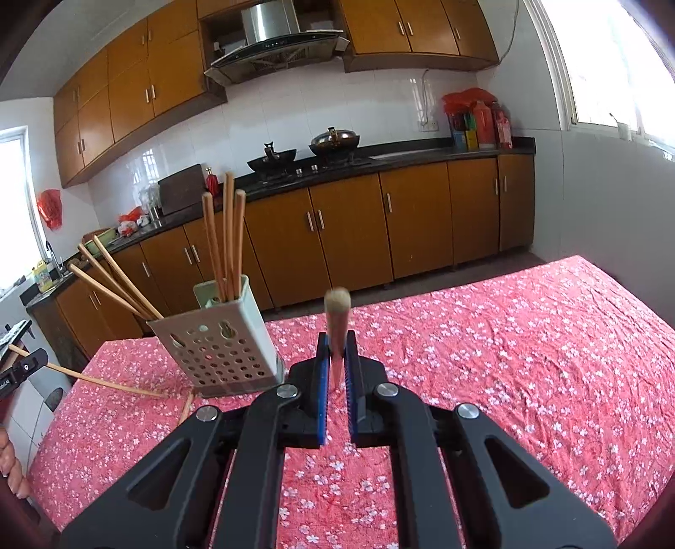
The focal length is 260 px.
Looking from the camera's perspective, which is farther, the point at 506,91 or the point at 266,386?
the point at 506,91

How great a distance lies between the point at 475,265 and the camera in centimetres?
164.1

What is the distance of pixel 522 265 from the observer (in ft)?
4.926

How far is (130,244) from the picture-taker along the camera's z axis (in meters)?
1.306

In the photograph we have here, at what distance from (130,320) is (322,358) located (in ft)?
6.897

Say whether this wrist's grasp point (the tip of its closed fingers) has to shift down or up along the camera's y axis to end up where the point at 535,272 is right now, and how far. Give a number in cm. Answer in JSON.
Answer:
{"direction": "up", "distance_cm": 4.1}

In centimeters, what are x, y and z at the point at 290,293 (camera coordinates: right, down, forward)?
(-28.3, 11.6, 158.4)

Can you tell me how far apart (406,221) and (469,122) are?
40.43 inches

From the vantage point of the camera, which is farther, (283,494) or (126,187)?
(126,187)

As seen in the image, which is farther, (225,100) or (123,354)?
(225,100)

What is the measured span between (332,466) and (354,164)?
4.845 ft

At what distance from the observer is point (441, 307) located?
403 millimetres

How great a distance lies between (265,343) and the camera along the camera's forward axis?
0.999 ft

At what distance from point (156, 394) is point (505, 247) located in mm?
2005

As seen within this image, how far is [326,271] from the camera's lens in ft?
5.048

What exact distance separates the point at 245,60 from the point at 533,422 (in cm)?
185.0

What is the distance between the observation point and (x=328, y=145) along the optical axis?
140.2 centimetres

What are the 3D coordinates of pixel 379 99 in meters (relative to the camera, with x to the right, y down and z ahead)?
(0.319, -1.299, 1.604)

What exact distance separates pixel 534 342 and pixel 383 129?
1856mm

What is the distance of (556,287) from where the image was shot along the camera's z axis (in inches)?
14.14

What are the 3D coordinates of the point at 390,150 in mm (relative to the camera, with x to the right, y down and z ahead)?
(398, -928, 1774)

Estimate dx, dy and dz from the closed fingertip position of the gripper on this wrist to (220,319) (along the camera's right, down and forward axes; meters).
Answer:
(-0.126, 0.012, 0.127)

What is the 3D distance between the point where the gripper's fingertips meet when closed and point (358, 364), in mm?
39

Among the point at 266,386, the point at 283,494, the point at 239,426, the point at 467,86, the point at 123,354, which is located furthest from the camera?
the point at 467,86

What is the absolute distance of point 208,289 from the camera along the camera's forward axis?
0.303 metres

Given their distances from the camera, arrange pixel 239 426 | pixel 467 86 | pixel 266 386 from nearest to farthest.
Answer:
1. pixel 239 426
2. pixel 266 386
3. pixel 467 86

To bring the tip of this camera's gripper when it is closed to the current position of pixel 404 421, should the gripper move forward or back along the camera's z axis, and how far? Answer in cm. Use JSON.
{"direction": "back", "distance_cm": 7.1}
